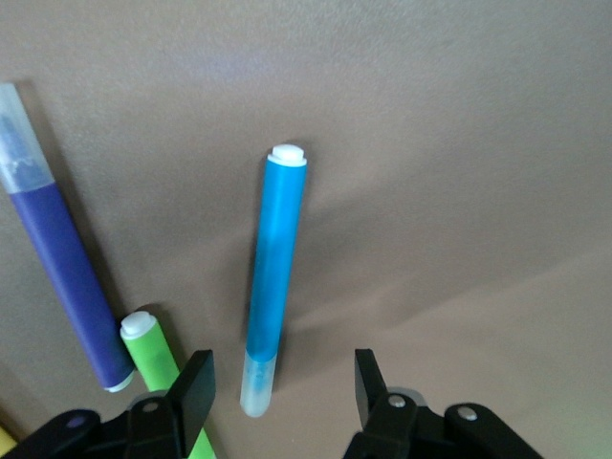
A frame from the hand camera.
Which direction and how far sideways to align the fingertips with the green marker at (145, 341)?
Should be 6.0cm to the left.
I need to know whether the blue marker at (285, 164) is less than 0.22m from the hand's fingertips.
Yes
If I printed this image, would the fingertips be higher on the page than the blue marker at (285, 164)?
No.
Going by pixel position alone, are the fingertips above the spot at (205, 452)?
Yes.
